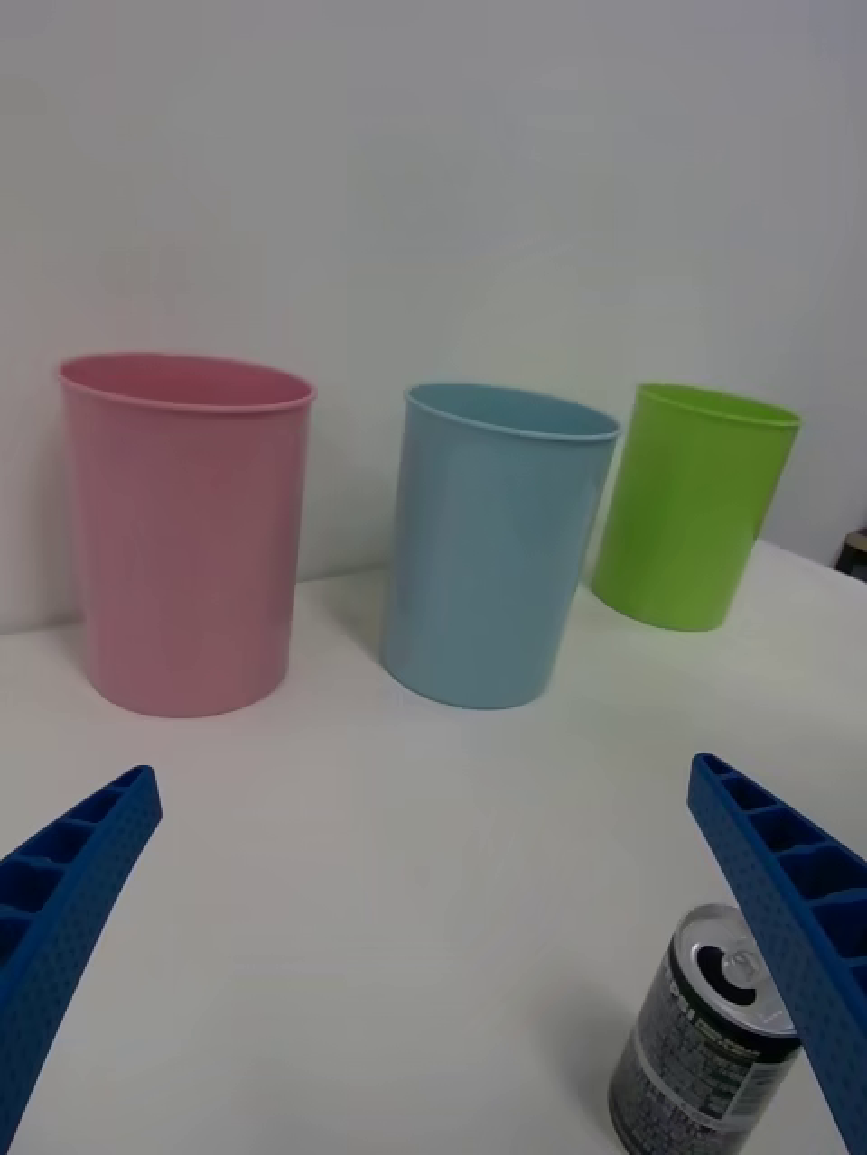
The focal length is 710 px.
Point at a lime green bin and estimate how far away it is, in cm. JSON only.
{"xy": [690, 491], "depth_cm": 67.6}
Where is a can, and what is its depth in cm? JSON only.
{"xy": [712, 1036], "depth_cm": 24.5}
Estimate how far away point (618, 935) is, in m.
0.383
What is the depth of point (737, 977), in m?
0.256
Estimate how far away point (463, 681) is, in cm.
55.1
